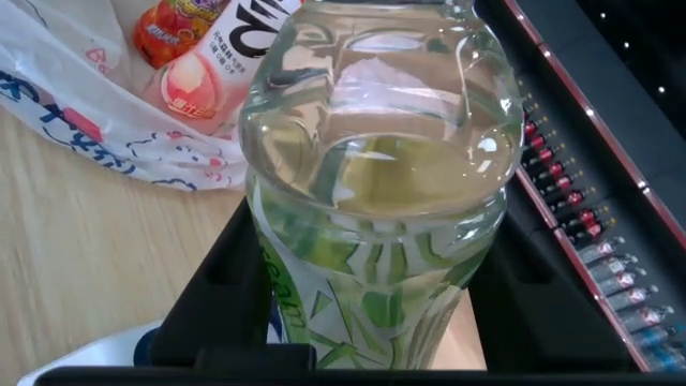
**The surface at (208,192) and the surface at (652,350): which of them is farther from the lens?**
surface at (652,350)

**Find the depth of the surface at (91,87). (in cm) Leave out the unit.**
22.0

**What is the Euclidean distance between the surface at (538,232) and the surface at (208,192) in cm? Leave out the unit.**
186.5

